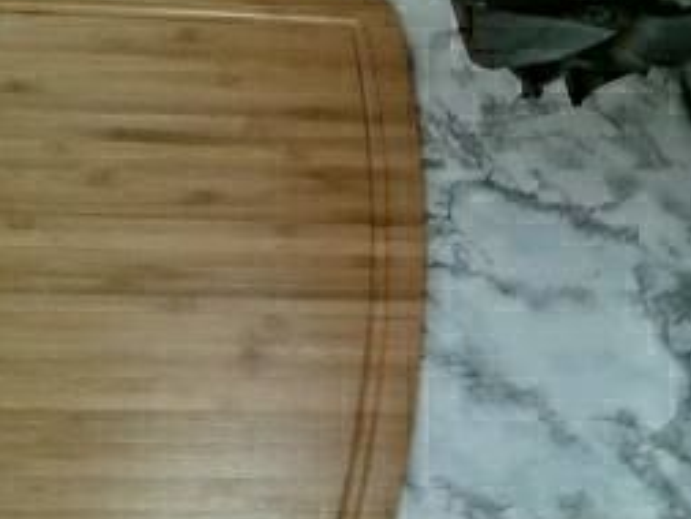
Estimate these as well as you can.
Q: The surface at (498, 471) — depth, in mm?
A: 408 mm
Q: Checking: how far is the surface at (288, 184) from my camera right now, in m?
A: 0.410 m
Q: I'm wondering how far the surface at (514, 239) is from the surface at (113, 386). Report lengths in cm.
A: 20.5 cm
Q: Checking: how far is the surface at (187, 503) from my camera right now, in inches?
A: 15.2 in
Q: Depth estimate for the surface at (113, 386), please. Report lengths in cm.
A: 39.3 cm
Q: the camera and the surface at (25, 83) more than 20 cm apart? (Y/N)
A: Y
